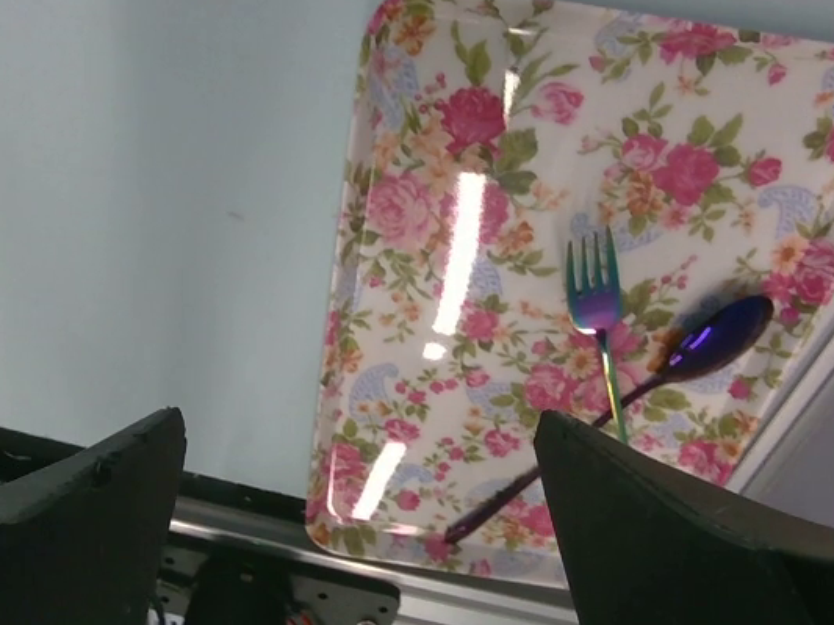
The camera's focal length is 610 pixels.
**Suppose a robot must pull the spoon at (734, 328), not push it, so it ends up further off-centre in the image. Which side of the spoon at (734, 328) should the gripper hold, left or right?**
Right

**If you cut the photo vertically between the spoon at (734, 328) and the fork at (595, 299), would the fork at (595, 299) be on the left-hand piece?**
Yes

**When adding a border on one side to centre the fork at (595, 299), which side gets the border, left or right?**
Right

